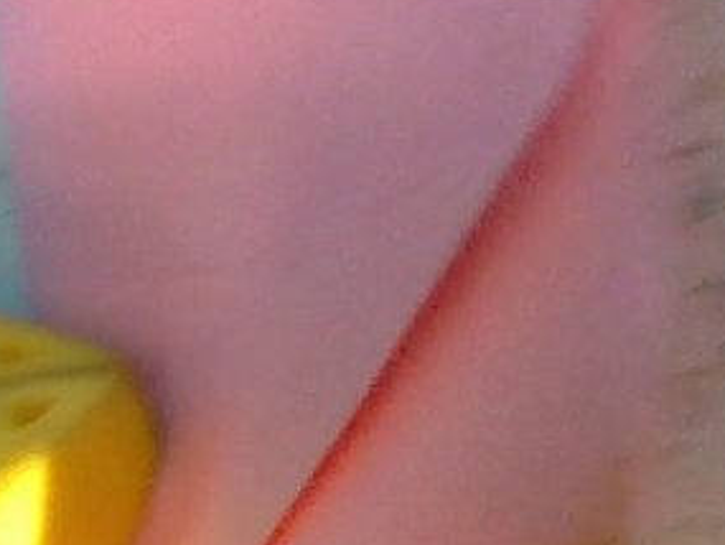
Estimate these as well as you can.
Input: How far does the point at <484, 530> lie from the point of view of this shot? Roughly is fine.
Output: Around 0.10m
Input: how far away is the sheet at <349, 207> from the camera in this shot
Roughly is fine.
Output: Around 0.10m
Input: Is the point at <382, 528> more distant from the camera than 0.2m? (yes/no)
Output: No
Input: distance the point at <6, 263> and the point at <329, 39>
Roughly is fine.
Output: Around 0.06m
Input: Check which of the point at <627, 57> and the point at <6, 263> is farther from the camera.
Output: The point at <6, 263>
